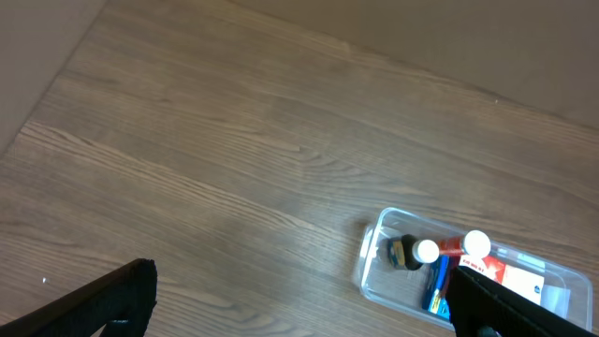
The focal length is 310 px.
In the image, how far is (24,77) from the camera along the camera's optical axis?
1.737ft

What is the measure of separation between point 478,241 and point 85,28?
2.549ft

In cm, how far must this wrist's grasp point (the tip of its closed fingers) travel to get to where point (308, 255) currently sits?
42.7

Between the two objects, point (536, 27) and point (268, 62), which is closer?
point (536, 27)

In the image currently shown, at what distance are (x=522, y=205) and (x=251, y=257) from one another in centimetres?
50.5

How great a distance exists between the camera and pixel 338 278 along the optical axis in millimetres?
501

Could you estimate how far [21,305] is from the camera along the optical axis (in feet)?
1.490

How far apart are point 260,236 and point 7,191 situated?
1.392 feet

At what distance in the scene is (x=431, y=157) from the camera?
57.3cm

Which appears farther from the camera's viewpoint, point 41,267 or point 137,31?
point 137,31

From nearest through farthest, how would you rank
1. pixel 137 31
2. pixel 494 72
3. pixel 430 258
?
pixel 430 258 < pixel 494 72 < pixel 137 31

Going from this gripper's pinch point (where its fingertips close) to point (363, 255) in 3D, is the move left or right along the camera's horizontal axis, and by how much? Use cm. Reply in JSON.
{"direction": "right", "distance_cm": 10.7}

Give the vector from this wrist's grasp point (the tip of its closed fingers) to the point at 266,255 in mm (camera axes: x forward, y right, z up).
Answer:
(407, -57, -108)

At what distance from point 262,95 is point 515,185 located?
510 mm

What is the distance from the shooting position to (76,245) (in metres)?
0.482

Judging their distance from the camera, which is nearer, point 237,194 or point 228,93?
point 237,194

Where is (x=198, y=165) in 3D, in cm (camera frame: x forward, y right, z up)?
(53.4, -18.0, 0.7)

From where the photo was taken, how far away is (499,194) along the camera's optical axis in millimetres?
564

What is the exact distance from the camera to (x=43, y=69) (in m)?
0.547

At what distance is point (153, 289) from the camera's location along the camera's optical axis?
9.4cm

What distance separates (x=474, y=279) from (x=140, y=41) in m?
0.688

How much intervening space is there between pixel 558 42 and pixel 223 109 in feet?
1.820

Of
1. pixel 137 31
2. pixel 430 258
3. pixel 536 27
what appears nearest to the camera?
pixel 430 258

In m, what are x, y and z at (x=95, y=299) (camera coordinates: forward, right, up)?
(0.068, -0.047, -0.029)

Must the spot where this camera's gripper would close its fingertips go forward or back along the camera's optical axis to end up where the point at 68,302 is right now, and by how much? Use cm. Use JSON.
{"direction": "back", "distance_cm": 3.1}

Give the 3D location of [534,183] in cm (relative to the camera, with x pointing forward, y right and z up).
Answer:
(57.5, 44.7, -2.6)

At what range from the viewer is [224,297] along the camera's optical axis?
1.573ft
